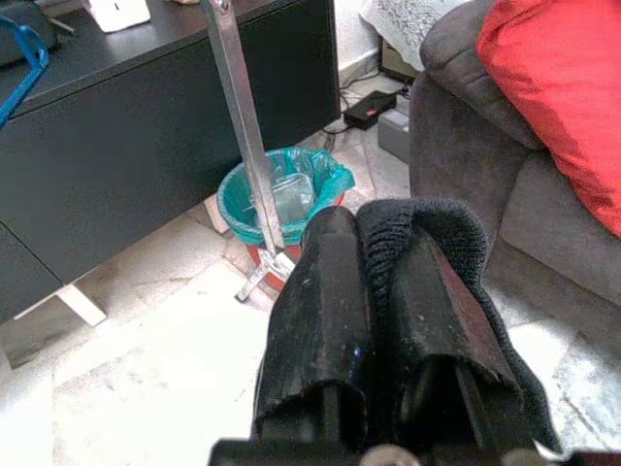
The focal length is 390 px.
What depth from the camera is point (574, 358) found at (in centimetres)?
76.5

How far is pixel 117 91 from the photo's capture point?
651 millimetres

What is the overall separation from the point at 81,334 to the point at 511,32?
0.940 metres

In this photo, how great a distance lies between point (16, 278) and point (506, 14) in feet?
2.761

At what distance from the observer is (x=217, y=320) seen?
0.839m

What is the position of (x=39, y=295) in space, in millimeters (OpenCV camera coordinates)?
(-514, 127, 742)

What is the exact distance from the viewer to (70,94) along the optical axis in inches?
23.72

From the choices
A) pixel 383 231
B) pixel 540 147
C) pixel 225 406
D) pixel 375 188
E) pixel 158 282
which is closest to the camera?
pixel 383 231

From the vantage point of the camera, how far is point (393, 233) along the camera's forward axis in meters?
0.072

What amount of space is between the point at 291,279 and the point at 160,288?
3.022ft

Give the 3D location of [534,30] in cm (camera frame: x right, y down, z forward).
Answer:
(25.1, -22.2, 43.7)

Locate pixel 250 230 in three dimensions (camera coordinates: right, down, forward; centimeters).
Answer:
(-12.6, 0.4, 83.3)

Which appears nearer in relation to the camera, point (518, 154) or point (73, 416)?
point (518, 154)

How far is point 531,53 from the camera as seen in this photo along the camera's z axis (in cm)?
44.6

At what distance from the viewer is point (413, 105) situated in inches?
29.23

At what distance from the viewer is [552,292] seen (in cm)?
76.0

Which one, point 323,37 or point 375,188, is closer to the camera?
point 323,37

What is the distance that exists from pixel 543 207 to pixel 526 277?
24.4cm

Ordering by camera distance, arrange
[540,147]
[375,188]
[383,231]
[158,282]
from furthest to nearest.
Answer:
[375,188]
[158,282]
[540,147]
[383,231]

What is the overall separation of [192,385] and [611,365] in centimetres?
80.2

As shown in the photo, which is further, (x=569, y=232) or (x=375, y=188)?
(x=375, y=188)

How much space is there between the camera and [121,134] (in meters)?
0.689
